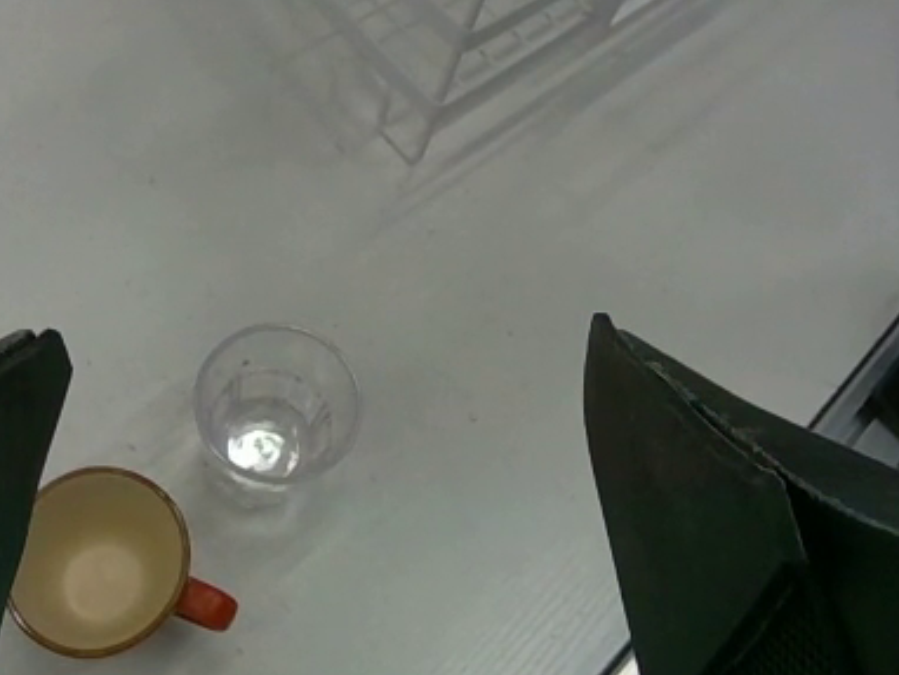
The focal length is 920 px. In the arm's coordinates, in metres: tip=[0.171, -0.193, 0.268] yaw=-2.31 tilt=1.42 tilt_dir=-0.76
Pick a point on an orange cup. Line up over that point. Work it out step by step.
Orange cup: pixel (104, 565)
Going straight down, the gripper lands at: (226, 657)
Offset right in the image ~ -0.046 m
Offset up in the image ~ 0.021 m
Image right, in the arm's axes = (cos(yaw), sin(yaw)) = (cos(-2.31), sin(-2.31)) = (-0.674, -0.739)
Image up, in the arm's axes = (-sin(yaw), cos(yaw)) = (0.739, -0.674)
Move = offset right * image right + offset up * image up = -0.046 * (-0.674, -0.739) + 0.021 * (0.739, -0.674) = (0.047, 0.020) m
Goal = tip + move = (0.171, -0.193) + (0.047, 0.020) = (0.218, -0.173) m
Distance to move = sqrt(0.047**2 + 0.020**2) = 0.051 m
Lined up before the move (within 0.02 m)? 0.051 >= 0.02, so no
